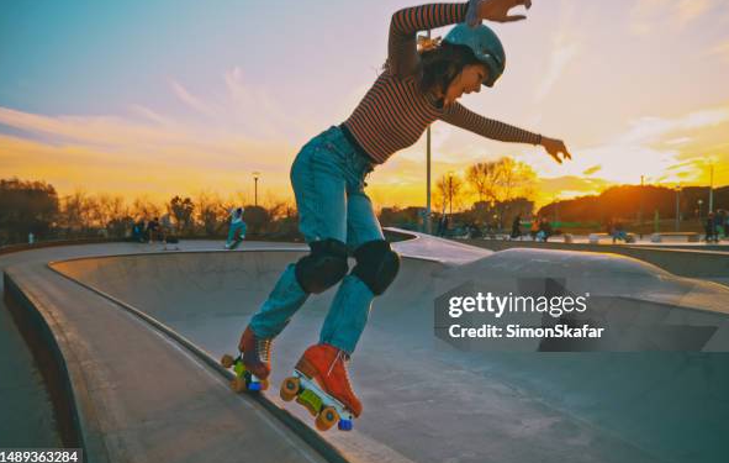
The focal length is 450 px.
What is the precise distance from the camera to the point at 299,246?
82.8 feet

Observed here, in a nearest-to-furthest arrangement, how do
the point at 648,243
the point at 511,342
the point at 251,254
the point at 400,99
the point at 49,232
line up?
the point at 400,99 → the point at 511,342 → the point at 251,254 → the point at 648,243 → the point at 49,232

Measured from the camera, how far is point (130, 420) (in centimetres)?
186

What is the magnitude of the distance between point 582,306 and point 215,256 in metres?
9.89

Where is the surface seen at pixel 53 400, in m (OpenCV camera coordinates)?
(-1.97, 1.07, 2.84)

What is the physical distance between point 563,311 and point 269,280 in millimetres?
8670

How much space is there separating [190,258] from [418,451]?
10158 mm

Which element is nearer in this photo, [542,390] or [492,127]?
[492,127]

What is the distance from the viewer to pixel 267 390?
2.42 metres

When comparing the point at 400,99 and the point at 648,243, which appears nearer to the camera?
the point at 400,99

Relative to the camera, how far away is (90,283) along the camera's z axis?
10137 mm

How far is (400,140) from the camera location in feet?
7.34

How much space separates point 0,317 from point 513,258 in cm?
697

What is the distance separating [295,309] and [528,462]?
2.11m

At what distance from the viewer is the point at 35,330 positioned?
3.97 m

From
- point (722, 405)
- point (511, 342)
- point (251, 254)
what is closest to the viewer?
point (722, 405)

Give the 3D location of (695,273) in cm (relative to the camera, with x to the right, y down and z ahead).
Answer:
(747, 95, 1006)

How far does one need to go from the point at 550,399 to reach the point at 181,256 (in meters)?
10.4

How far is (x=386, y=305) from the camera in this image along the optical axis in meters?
9.12

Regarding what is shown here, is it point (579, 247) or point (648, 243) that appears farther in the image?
point (648, 243)

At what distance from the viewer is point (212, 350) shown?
22.0 ft

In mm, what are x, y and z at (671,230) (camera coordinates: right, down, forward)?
(34699, -142, 50319)

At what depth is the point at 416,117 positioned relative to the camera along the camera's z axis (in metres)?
2.21
